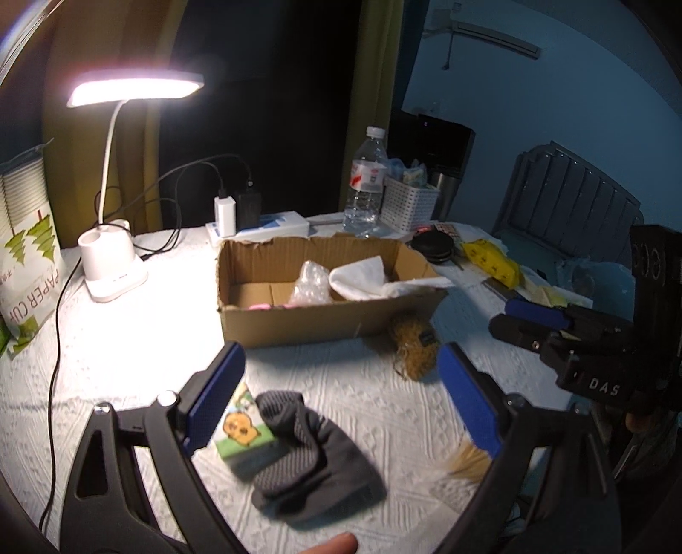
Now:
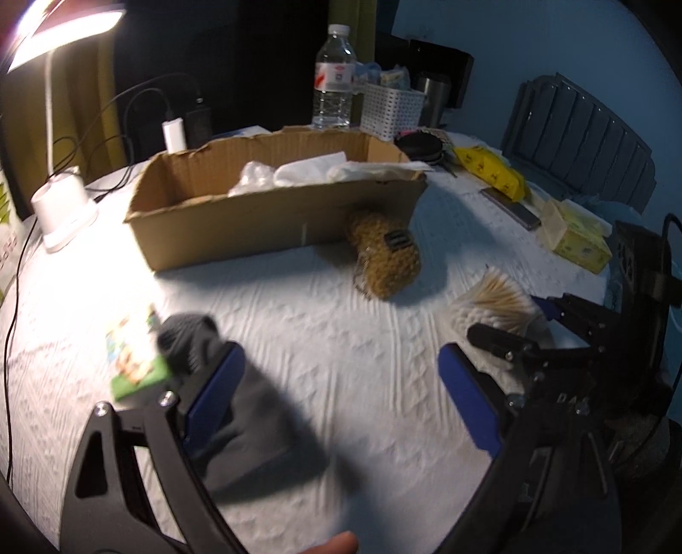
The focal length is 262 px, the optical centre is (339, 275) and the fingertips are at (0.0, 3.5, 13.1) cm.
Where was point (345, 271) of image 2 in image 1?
[386, 358]
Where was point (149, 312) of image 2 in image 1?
[244, 388]
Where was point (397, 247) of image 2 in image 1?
[427, 343]
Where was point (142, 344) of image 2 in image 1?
[246, 414]
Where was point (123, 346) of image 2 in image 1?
[229, 414]
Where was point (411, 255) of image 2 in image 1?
[436, 348]
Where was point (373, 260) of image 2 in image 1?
[410, 353]
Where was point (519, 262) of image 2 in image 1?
[513, 345]
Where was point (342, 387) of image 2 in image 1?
[393, 441]
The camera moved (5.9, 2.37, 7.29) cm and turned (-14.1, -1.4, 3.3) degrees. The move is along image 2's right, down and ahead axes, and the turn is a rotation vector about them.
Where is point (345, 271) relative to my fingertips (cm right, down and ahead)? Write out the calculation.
In image 1: (386, 358)
Lens distortion: too large to triangulate
Depth by eye ≈ 22.2 cm
Right of the camera = (x - centre x) * depth / focal length = (345 - 339) * 22.2 / 262 = 0.5 cm
Down from the camera = (y - centre y) * depth / focal length = (271 - 275) * 22.2 / 262 = -0.3 cm
From the fingertips = (right, down, depth) - fingertips = (0.5, -0.3, 22.2) - (0.0, 3.5, 13.1) = (0.5, -3.8, 9.1) cm
Between the fingers? no
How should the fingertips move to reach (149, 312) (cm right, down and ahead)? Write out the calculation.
In image 1: (244, 388)
Lens distortion: too large to triangulate
Depth by eye ≈ 14.3 cm
Right of the camera ≈ -13.0 cm
Down from the camera ≈ 2.6 cm
From the fingertips = (right, down, depth) - fingertips = (-13.0, 2.6, 14.3) - (0.0, 3.5, 13.1) = (-13.0, -0.9, 1.2) cm
Between the fingers? no
